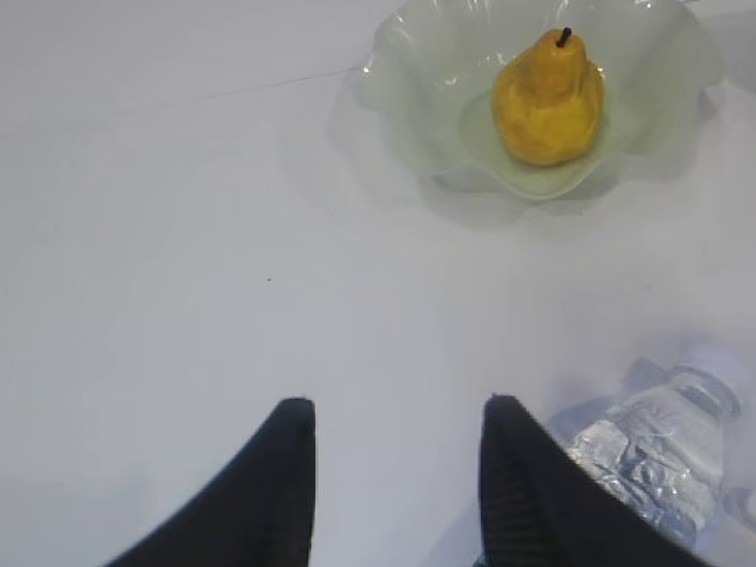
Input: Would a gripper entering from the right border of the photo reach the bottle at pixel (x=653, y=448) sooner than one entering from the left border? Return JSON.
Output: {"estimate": "yes"}
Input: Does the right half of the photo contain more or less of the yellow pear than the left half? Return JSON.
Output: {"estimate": "more"}
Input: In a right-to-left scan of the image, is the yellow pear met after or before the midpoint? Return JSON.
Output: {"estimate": "before"}
